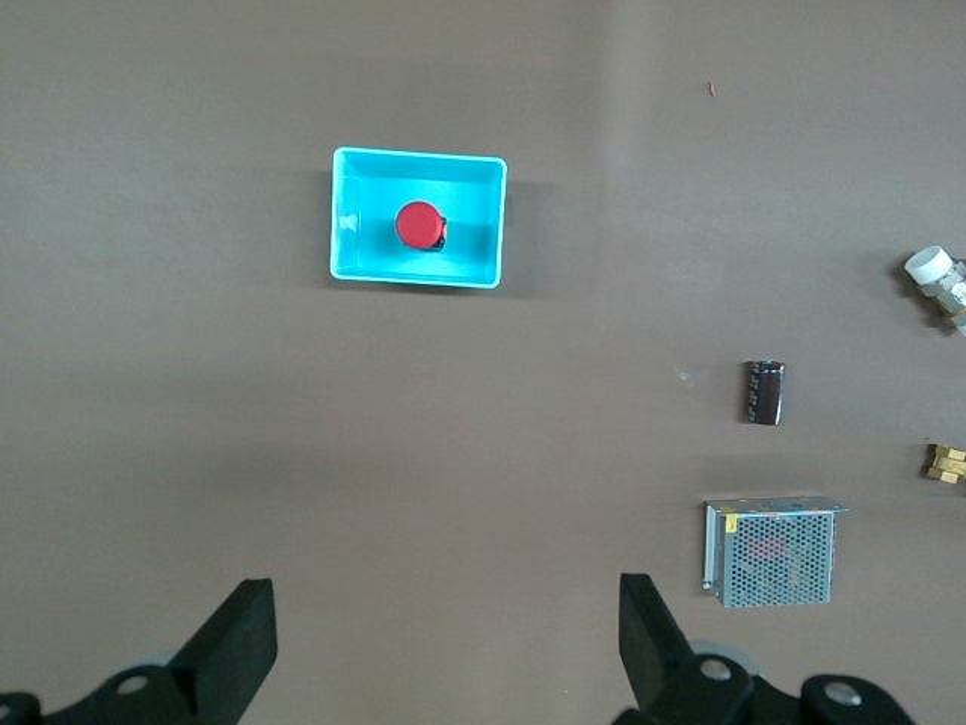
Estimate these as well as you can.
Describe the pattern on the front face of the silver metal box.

A grid of small holes

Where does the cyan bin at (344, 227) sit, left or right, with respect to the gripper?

left

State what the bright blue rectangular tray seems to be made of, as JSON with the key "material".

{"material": "plastic"}

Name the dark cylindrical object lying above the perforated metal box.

A capacitor

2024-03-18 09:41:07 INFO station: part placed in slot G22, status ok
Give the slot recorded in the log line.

G22

